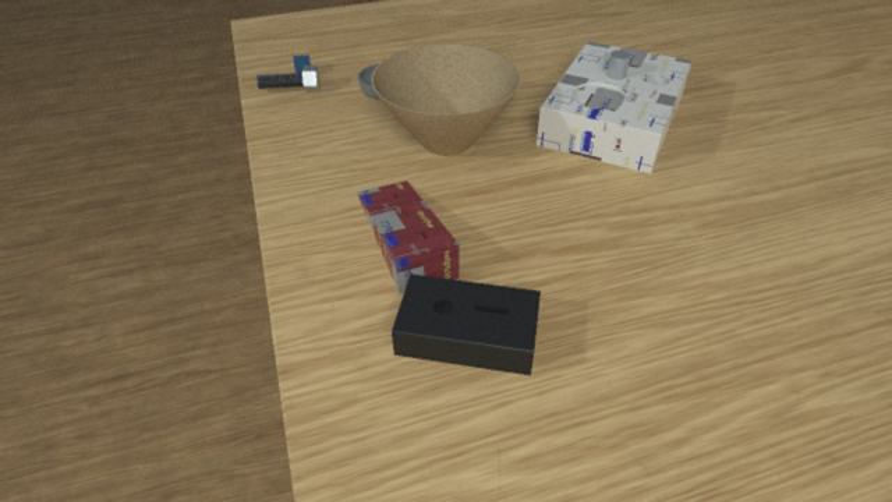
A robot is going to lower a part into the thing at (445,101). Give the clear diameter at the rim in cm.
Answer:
13 centimeters
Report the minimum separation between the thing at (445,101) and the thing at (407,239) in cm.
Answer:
4 centimeters
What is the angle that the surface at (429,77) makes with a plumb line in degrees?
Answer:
32°
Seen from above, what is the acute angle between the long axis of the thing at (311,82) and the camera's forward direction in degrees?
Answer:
85°
